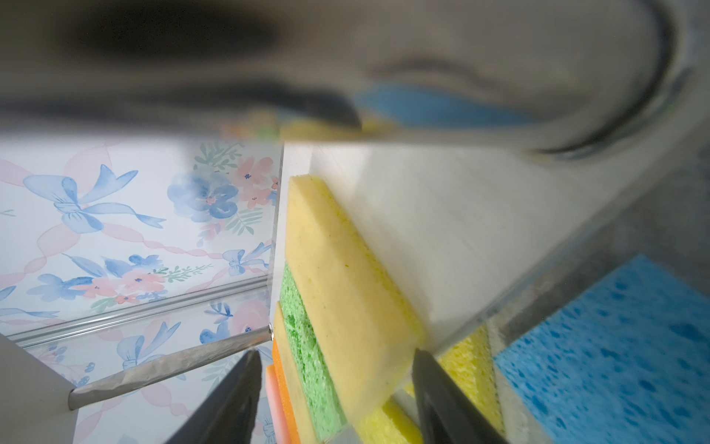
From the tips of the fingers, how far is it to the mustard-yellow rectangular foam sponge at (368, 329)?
1.7 centimetres
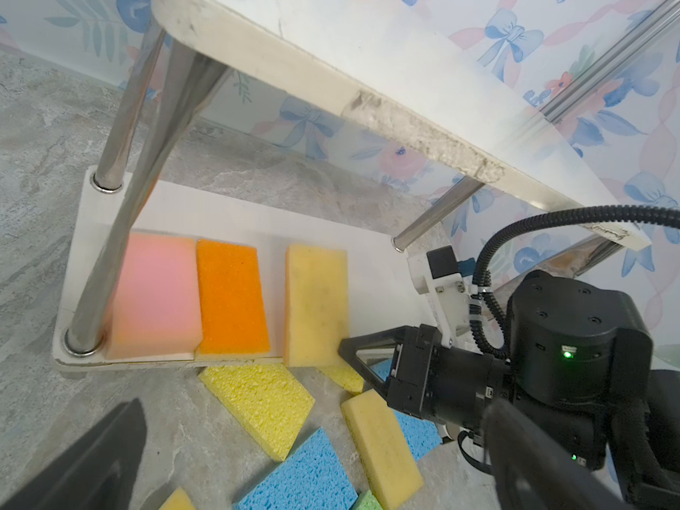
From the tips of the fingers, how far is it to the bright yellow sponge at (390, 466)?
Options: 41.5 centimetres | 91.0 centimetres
41.5 centimetres
